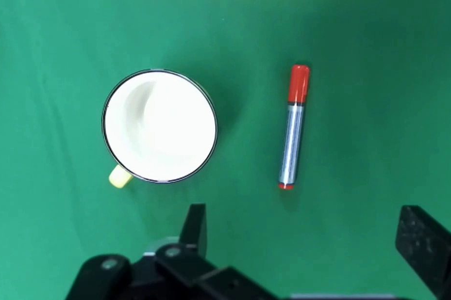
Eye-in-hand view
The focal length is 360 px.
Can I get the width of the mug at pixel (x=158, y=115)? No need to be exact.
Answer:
Around 9 cm across.
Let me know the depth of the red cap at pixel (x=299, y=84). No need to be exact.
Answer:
Close to 36 cm.
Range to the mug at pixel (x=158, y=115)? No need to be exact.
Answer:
It's 37 cm away.
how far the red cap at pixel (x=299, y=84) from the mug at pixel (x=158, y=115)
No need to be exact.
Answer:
About 15 cm, straight-line.
